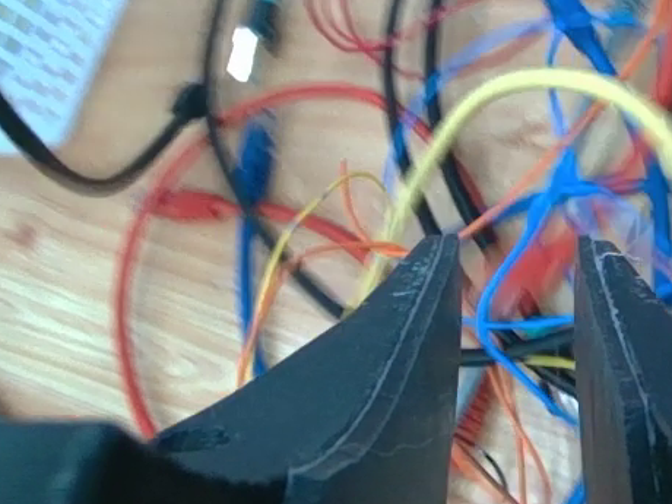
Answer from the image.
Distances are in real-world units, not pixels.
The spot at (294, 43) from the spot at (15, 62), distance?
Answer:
As the crow flies, the spot at (294, 43) to the spot at (15, 62) is 4.8 inches.
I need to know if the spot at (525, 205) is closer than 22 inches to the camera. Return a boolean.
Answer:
True
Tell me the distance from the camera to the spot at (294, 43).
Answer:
The photo places the spot at (294, 43) at a depth of 17.0 inches.
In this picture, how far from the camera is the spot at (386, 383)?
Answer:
From the lens, the spot at (386, 383) is about 3.5 inches away.
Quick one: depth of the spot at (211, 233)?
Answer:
The spot at (211, 233) appears at a camera distance of 16.9 inches.
